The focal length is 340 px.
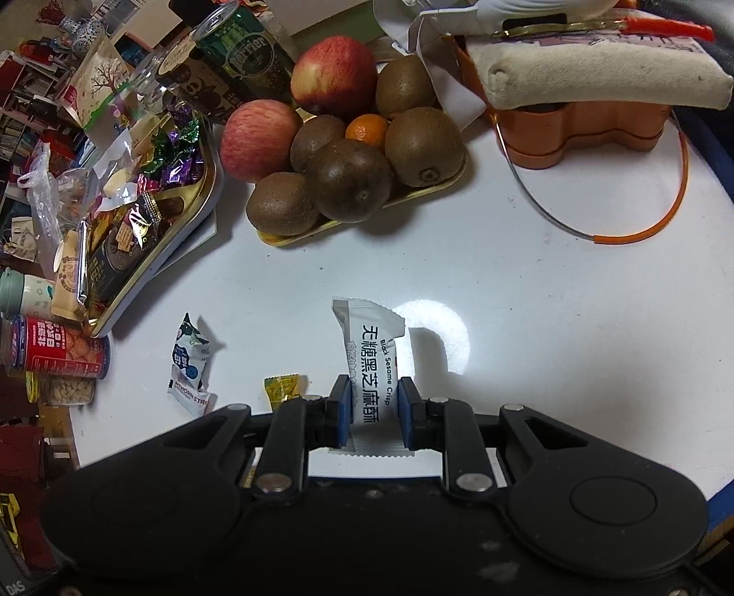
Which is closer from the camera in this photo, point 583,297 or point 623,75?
point 623,75

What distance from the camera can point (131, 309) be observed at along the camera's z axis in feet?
1.223

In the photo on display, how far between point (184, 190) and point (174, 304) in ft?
0.438

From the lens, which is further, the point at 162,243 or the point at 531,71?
the point at 162,243

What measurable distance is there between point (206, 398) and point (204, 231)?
0.163 m

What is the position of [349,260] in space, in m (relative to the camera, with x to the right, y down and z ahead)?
(-0.021, -0.032, 0.266)

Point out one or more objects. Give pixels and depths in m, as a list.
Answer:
- sesame crisp packet [369,367]: 0.141 m

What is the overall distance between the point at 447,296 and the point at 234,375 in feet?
0.657

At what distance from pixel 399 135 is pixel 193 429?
21.1 centimetres

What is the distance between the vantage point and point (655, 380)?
17.0 cm

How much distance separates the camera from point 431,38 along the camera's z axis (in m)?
0.195

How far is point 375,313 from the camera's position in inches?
5.92

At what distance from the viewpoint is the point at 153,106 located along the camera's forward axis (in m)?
0.351

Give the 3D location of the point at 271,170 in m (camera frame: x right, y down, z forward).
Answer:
(-0.087, -0.109, 0.261)

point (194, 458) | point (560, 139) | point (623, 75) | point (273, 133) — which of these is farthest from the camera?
point (273, 133)

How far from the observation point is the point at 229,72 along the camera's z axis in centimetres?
24.3

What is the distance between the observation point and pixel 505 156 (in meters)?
0.235

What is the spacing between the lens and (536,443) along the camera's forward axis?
67mm
